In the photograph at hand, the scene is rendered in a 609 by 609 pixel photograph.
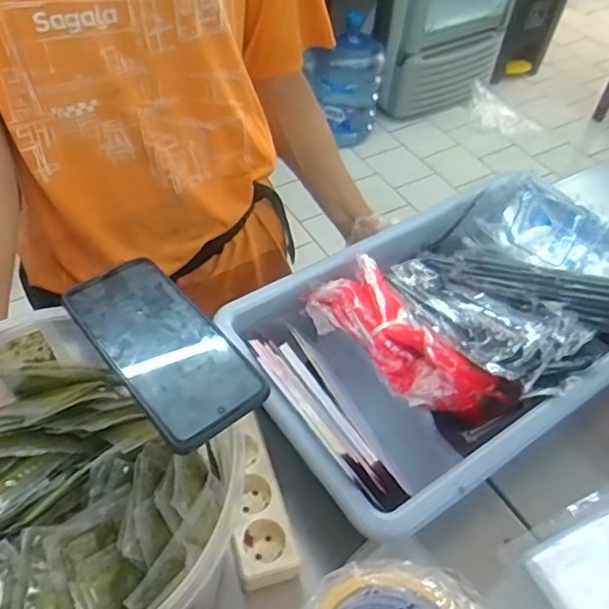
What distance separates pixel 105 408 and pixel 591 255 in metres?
0.57

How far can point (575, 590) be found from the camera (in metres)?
0.56

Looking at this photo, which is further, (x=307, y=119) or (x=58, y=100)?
(x=307, y=119)

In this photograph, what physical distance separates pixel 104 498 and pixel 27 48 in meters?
0.45

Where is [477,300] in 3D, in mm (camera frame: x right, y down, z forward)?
(187, -6, 674)

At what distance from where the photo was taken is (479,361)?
607mm

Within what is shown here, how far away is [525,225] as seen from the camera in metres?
0.76

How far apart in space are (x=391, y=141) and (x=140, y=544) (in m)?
2.24

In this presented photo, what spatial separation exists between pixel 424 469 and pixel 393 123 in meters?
2.08

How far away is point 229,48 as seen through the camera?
2.136ft

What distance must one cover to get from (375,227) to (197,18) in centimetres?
36.9

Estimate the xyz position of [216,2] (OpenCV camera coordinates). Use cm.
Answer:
(-9.3, -32.1, 62.2)

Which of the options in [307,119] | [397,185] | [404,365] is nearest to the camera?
[404,365]

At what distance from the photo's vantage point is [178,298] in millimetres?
467

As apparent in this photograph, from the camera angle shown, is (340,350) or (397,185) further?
(397,185)

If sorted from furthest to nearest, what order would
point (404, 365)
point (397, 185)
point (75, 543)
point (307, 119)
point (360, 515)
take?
point (397, 185)
point (307, 119)
point (404, 365)
point (360, 515)
point (75, 543)

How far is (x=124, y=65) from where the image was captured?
0.61 meters

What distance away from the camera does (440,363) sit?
57.0cm

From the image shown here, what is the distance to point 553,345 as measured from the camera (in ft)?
2.05

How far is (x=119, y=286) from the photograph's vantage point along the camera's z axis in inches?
18.39

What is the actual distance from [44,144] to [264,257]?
308 mm

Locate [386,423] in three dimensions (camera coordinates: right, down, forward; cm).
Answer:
(8.3, 12.2, 64.3)
